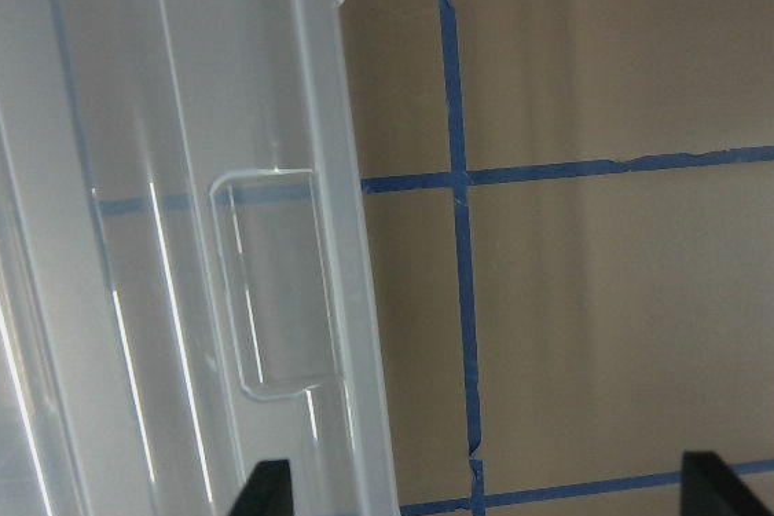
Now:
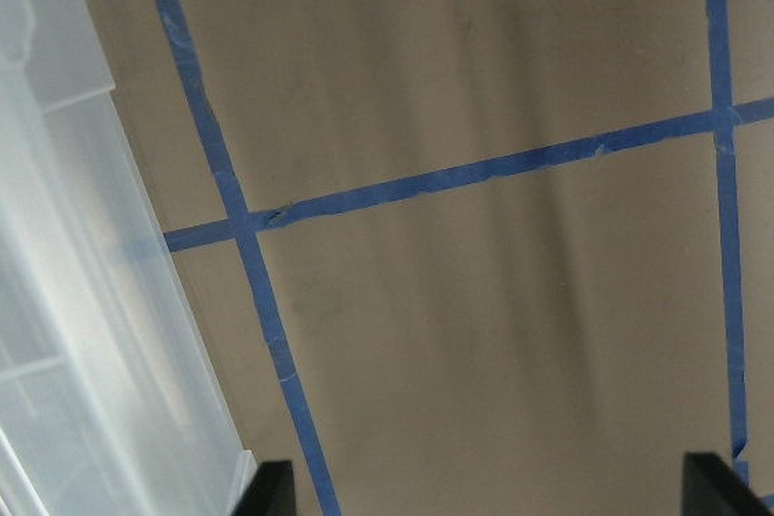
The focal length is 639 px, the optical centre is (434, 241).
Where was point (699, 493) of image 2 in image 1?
on the gripper
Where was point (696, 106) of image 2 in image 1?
[439, 168]
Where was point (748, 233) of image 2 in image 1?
[479, 269]
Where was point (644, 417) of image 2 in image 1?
[396, 409]
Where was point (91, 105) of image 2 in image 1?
out of view
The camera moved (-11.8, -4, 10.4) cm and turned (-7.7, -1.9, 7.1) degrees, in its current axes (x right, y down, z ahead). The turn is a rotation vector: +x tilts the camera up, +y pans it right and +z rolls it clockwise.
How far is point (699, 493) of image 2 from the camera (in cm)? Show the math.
In image 1: it moves with the camera, so can't triangulate
Depth: about 13.5 cm
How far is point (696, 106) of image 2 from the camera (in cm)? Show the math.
In image 1: (439, 168)
Lens distortion: small
Without the rotation = (439, 168) rotated by (7.7, 1.9, -7.1) degrees = (446, 78)
Shift in x = 446 - 696 = -250 px
Pixels from centre = 446 - 434 = 12 px
Depth = (focal length * move right - pixels from centre * move ahead) / shift = (639 * (-11.8) - 12 * 10.4) / (-250) = (-7540.2 - 124.8) / (-250) = -7665 / (-250) = 30.7 cm
